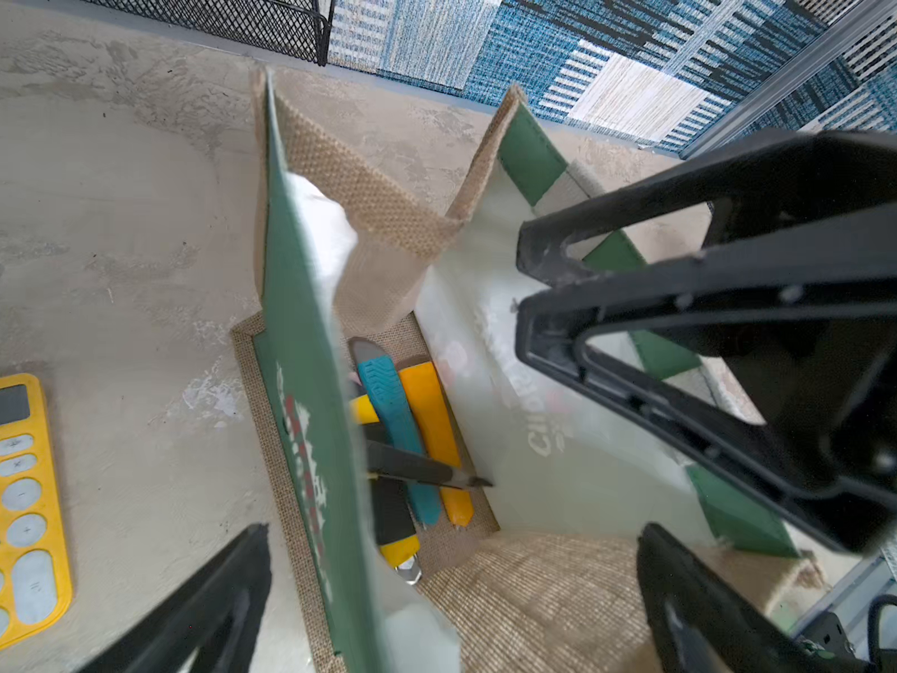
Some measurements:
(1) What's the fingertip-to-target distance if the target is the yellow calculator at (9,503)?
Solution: 287 mm
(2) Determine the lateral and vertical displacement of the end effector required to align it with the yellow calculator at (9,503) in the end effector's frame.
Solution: left by 257 mm and down by 95 mm
